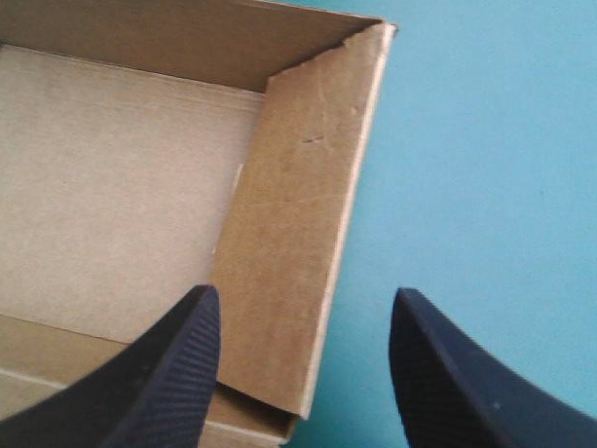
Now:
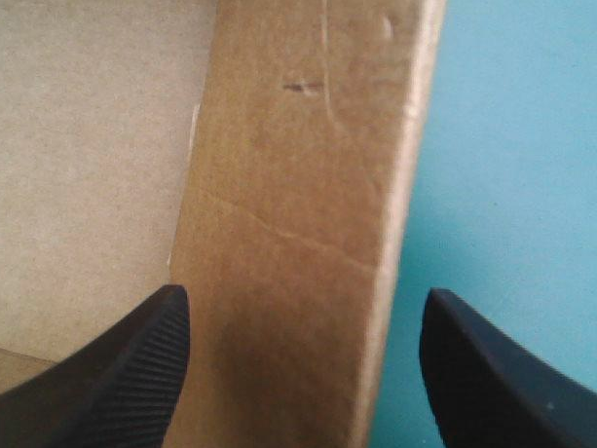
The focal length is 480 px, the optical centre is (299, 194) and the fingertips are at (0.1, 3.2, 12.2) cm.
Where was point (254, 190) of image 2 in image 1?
[282, 190]
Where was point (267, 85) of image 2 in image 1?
[292, 143]
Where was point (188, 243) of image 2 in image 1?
[233, 235]
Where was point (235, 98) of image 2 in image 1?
[270, 154]
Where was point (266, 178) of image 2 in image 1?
[290, 182]
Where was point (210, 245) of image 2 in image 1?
[250, 227]
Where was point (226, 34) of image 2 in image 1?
[265, 127]
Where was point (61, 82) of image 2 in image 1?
[146, 154]
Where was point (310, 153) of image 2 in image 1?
[316, 164]
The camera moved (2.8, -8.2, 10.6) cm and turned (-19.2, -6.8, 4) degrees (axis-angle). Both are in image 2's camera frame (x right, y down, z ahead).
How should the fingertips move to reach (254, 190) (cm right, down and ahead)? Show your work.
In image 1: (282, 190)
Lens distortion: small
With the camera's turn undone = (282, 190) rotated by (19.2, 6.8, -4) degrees = (334, 21)
Shift in y = 21 - 190 = -169 px
Pixels from centre = 21 - 194 = -173 px
Depth = (focal length * move down - pixels from centre * move ahead) / shift = (480 * (-8.2) - (-173) * 10.6) / (-169) = (-3936 - (-1833.8)) / (-169) = -2102.2 / (-169) = 12.4 cm
Right of the camera = (x - centre x) * depth / focal length = (254 - 299) * 12.4 / 480 = -1.2 cm
Down from the camera = (y - centre y) * depth / focal length = (190 - 194) * 12.4 / 480 = -0.1 cm
Offset = (right, down, depth) - fingertips = (-1.2, -0.1, 12.4) - (0.1, 3.2, 12.2) = (-1.3, -3.3, 0.2) cm
Between the fingers? no
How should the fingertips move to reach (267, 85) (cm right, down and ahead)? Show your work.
In image 1: (292, 143)
Lens distortion: small
With the camera's turn undone = (292, 143) rotated by (19.2, 6.8, -4) degrees = (342, -35)
Shift in y = -35 - 85 = -120 px
Pixels from centre = -35 - 194 = -229 px
Depth = (focal length * move down - pixels from centre * move ahead) / shift = (480 * (-8.2) - (-229) * 10.6) / (-120) = (-3936 - (-2427.4)) / (-120) = -1508.6 / (-120) = 12.6 cm
Right of the camera = (x - centre x) * depth / focal length = (267 - 299) * 12.6 / 480 = -0.8 cm
Down from the camera = (y - centre y) * depth / focal length = (85 - 194) * 12.6 / 480 = -2.9 cm
Offset = (right, down, depth) - fingertips = (-0.8, -2.9, 12.6) - (0.1, 3.2, 12.2) = (-0.9, -6.1, 0.4) cm
Between the fingers? no
